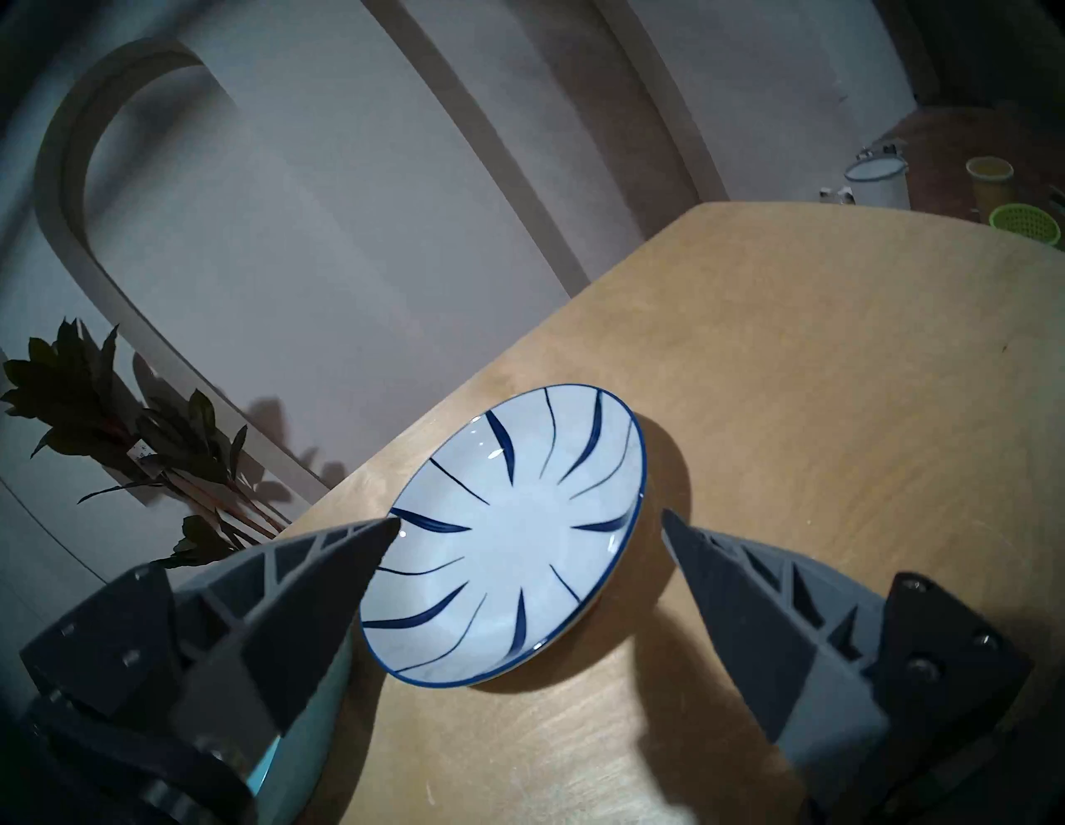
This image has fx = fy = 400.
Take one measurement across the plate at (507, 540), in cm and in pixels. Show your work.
Real size ~ 18.7 cm
Opposite edges: (398, 679), (609, 393)
Size in pixels = sqrt((609 - 398)**2 + (679 - 393)**2) = 355 px
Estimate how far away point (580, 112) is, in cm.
145.4
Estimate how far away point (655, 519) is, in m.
0.211
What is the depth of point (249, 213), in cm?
127.0
